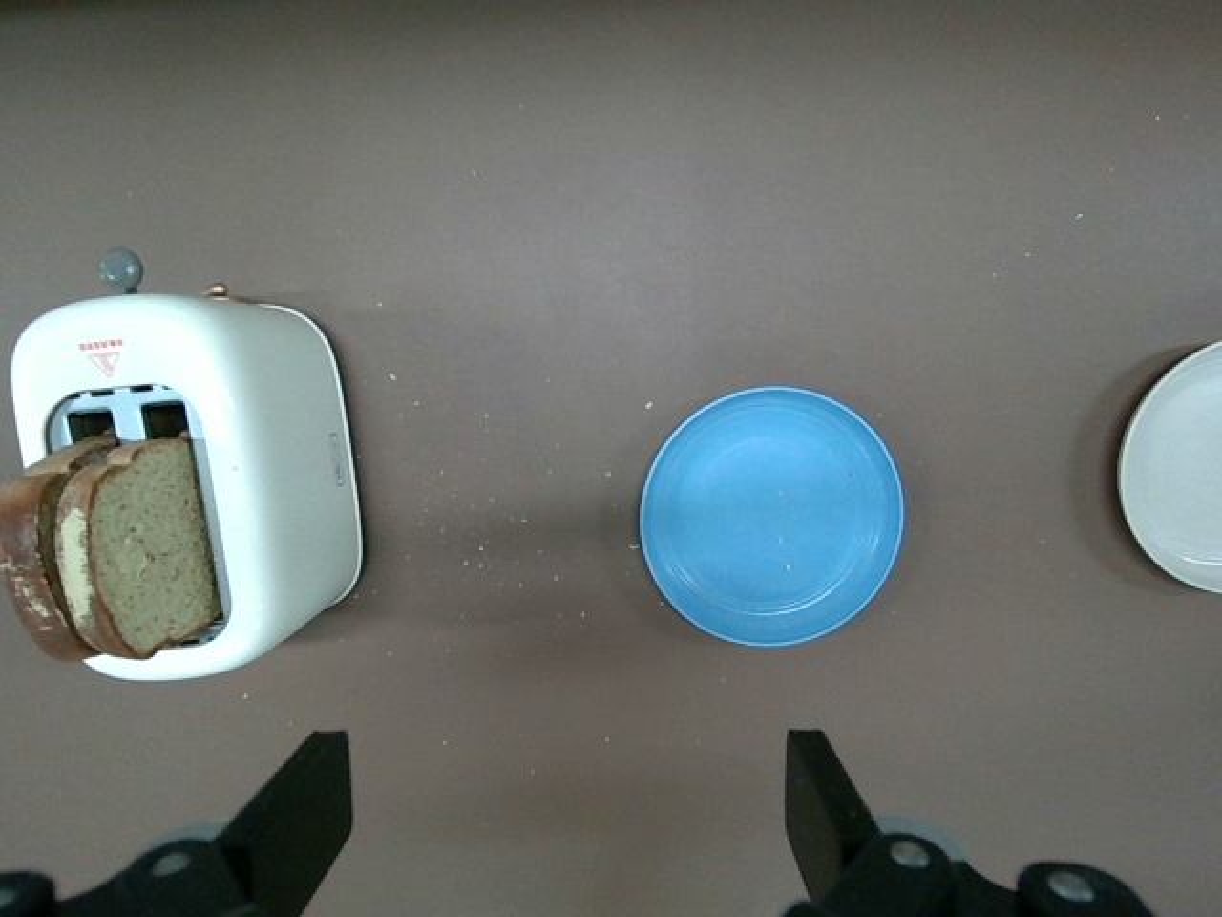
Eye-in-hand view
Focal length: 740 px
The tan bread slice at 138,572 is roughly 81 millimetres across.
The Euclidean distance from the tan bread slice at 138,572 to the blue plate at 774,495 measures 417 millimetres.
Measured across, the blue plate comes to 198 millimetres.
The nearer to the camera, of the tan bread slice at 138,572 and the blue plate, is the tan bread slice.
